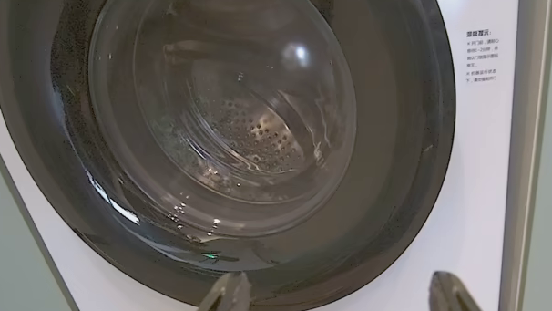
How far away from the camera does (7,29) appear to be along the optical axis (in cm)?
49.4

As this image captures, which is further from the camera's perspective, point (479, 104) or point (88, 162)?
point (88, 162)

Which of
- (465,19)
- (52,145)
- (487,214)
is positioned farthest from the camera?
(52,145)

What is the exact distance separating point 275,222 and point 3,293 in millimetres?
473

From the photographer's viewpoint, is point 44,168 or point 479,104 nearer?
point 479,104

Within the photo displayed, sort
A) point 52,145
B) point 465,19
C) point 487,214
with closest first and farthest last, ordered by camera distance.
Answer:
point 465,19
point 487,214
point 52,145

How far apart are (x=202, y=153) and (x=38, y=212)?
0.803ft

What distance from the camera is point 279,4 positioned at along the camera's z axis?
0.463 m

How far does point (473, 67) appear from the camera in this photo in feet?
1.419

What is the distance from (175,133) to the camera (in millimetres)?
553

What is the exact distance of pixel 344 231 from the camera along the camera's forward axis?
49.8 centimetres

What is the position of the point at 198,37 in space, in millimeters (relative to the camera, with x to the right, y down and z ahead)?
(-80, -121, 501)

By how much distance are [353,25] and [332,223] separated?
0.694 feet

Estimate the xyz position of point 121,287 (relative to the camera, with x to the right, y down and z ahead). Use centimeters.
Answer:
(-21.6, 18.6, 63.9)

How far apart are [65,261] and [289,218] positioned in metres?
0.334

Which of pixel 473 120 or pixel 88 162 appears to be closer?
pixel 473 120

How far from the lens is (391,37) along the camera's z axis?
417mm

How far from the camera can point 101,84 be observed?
0.530m

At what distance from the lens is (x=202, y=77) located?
51.8 cm

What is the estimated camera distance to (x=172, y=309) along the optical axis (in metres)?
0.635

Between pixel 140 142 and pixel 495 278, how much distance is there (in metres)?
0.459

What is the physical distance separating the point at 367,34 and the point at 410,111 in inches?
3.26

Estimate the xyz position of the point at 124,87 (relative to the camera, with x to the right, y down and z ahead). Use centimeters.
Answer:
(-16.7, -7.3, 53.4)
